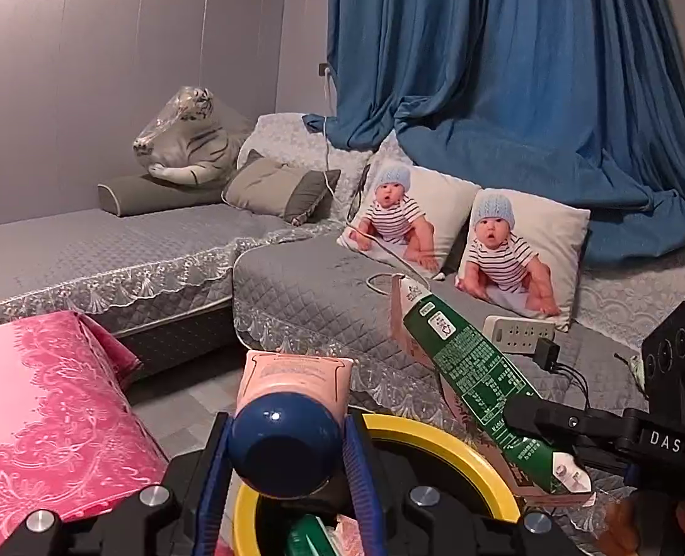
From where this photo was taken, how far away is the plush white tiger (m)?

1.727 metres

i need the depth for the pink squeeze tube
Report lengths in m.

0.116 metres

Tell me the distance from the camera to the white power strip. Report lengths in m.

0.798 metres

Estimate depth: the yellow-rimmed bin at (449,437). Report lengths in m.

0.399 metres

